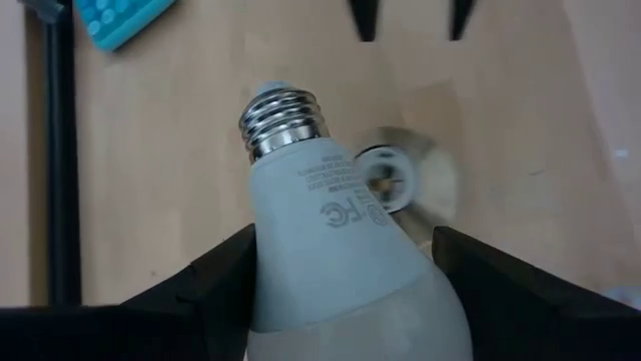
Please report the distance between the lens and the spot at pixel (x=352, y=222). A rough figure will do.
8cm
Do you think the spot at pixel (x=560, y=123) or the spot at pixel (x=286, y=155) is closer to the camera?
the spot at pixel (x=286, y=155)
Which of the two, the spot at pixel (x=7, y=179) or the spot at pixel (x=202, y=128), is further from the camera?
the spot at pixel (x=7, y=179)
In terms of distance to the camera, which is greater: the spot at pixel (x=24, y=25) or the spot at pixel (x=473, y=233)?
the spot at pixel (x=24, y=25)
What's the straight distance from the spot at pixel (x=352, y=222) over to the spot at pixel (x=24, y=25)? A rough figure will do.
51cm
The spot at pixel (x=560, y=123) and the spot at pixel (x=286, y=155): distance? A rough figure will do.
22cm
